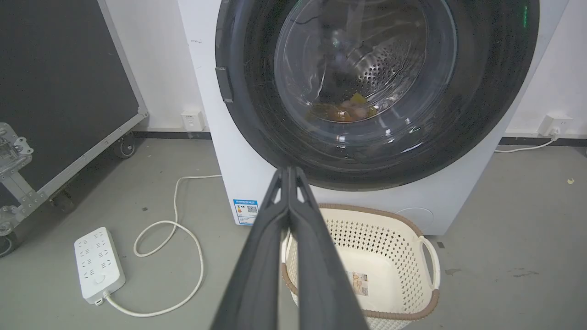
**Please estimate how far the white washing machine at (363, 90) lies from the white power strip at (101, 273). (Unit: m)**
Somewhere around 0.806 meters.

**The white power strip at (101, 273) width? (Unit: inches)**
Something like 4.3 inches.

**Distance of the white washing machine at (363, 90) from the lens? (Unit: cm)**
Around 44.0 centimeters.

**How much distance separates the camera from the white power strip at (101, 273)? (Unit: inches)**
22.8 inches or so.

